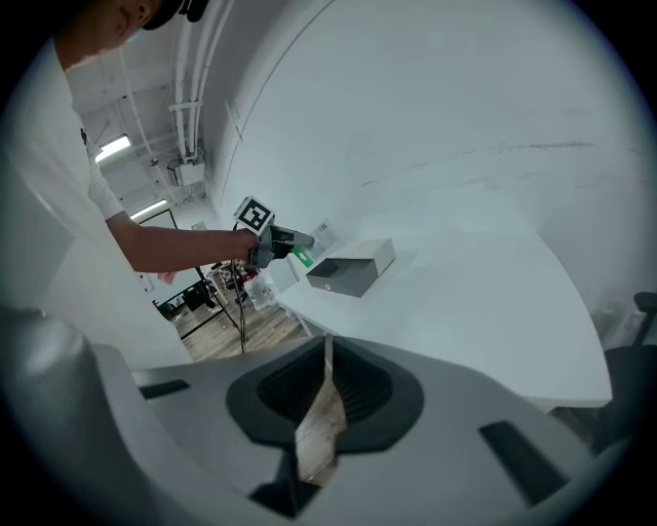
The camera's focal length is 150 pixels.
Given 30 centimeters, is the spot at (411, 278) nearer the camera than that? No.
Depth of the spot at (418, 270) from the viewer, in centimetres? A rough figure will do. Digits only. 42
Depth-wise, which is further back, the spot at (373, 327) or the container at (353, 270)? container at (353, 270)
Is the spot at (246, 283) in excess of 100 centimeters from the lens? Yes.
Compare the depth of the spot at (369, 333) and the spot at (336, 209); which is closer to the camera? spot at (369, 333)
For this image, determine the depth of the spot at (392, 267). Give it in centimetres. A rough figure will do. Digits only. 49
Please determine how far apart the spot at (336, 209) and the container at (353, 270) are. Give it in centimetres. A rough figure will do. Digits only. 52
